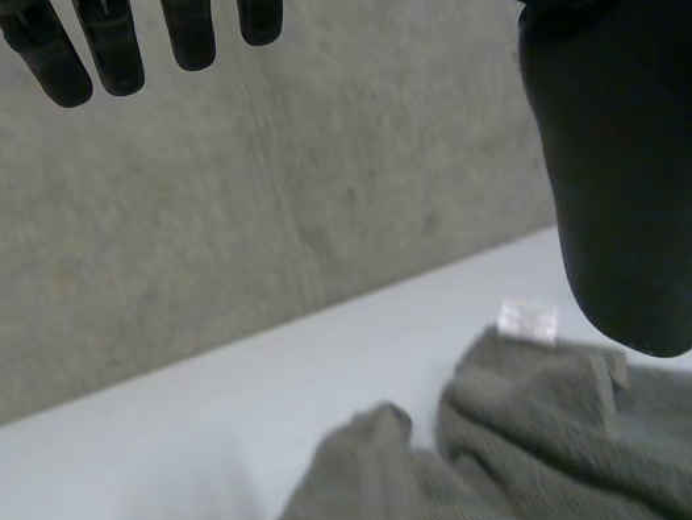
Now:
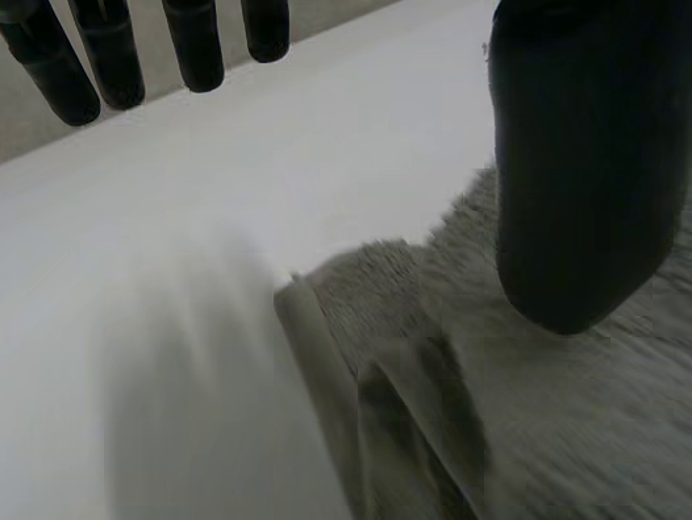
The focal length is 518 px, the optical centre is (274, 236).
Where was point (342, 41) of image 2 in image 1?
[374, 314]
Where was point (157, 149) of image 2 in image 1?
[180, 430]
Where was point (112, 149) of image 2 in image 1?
[138, 420]
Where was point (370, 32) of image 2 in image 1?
[401, 307]
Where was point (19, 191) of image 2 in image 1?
[40, 461]
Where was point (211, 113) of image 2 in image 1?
[238, 390]
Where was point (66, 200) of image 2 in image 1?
[81, 487]
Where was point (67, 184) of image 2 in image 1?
[87, 463]
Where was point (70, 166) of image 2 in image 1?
[94, 436]
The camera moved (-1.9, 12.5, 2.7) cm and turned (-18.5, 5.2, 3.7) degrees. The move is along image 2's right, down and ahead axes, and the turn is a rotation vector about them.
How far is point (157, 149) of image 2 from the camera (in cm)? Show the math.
Same point in image 1: (180, 430)
Lens distortion: small
Corrected for the turn = (180, 430) rotated by (18.5, -5.2, -3.7) degrees = (145, 263)
Shift in y = 263 - 149 = 114 px
Pixels from centre = 263 - 236 = 27 px
Depth = (focal length * move down - pixels from centre * move ahead) / shift = (518 * 12.5 - 27 * 2.7) / 114 = (6475 - 72.9) / 114 = 6402.1 / 114 = 56.2 cm
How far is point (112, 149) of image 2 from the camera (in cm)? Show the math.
Same point in image 1: (138, 420)
Lens distortion: small
Corrected for the turn = (138, 420) rotated by (18.5, -5.2, -3.7) degrees = (103, 257)
Shift in y = 257 - 149 = 108 px
Pixels from centre = 257 - 236 = 21 px
Depth = (focal length * move down - pixels from centre * move ahead) / shift = (518 * 12.5 - 21 * 2.7) / 108 = (6475 - 56.7) / 108 = 6418.3 / 108 = 59.4 cm
